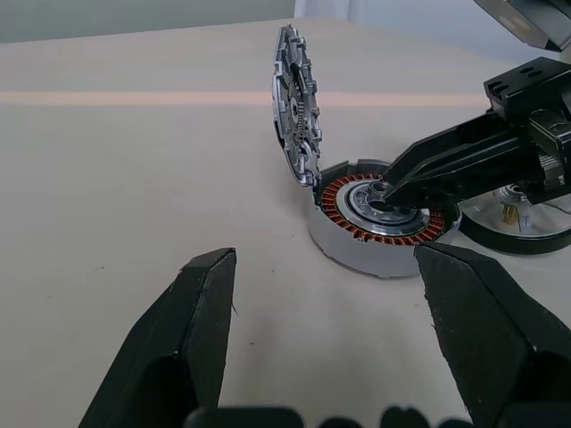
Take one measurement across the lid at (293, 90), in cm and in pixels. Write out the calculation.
Physical span ≈ 6.5 cm
Edges: (287, 26), (303, 186)
Span in pixels = √((303 − 287)² + (186 − 26)²) = 161 px
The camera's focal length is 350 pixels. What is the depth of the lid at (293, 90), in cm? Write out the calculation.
Depth = focal length × physical span ÷ span in pixels = 350 × 6.5 ÷ 161 = 14.1 cm
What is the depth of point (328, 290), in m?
0.167
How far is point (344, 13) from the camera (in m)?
0.839
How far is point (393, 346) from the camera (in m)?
0.144
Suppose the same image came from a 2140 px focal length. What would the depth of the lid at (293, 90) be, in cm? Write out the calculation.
Depth = focal length × physical span ÷ span in pixels = 2140 × 6.5 ÷ 161 = 86.4 cm
